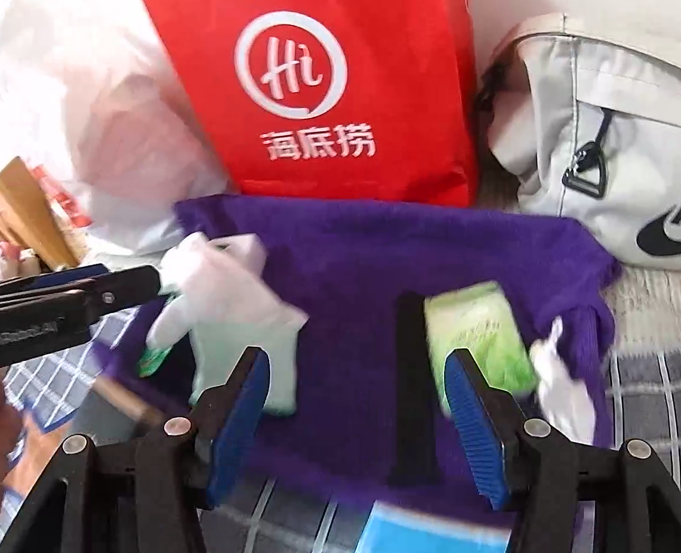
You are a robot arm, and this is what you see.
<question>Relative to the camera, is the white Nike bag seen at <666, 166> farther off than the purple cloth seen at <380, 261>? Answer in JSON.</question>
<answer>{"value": false}</answer>
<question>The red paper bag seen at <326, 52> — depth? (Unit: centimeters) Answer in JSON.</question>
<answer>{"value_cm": 20.6}</answer>
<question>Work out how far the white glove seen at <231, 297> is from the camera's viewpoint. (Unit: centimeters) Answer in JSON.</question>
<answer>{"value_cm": 23.7}</answer>
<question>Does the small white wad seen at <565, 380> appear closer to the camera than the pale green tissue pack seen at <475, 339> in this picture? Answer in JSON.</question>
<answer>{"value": true}</answer>
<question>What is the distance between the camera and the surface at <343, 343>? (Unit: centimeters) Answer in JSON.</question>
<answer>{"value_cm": 25.3}</answer>
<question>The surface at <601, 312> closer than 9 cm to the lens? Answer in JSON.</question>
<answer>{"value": false}</answer>
